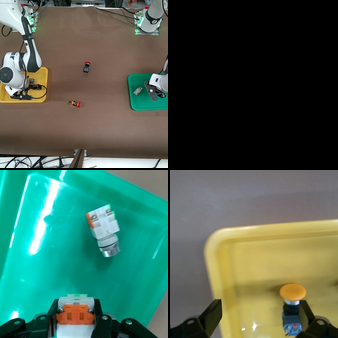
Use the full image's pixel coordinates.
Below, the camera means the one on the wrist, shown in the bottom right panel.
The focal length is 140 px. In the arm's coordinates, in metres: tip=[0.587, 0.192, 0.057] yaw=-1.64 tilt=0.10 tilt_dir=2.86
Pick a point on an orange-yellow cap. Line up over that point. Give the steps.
Orange-yellow cap: pixel (293, 292)
Where the gripper would land: (264, 283)
Error right in the image ≈ 0.043 m
Error up in the image ≈ -0.005 m
Image right, in the arm's axes = (cos(yaw), sin(yaw)) = (cos(-1.64), sin(-1.64)) = (-0.069, -0.998)
Image up, in the arm's axes = (-sin(yaw), cos(yaw)) = (0.998, -0.069)
Move = error right × image right + error up × image up = 0.043 × (-0.069, -0.998) + (-0.005) × (0.998, -0.069) = (-0.008, -0.043) m
New position = tip + move = (0.587, 0.192) + (-0.008, -0.043) = (0.579, 0.149) m
Distance to move = √((-0.008)² + (-0.043)²) = 0.044 m
Already lined up (within 0.02 m)? 0.044 ≥ 0.02, so no
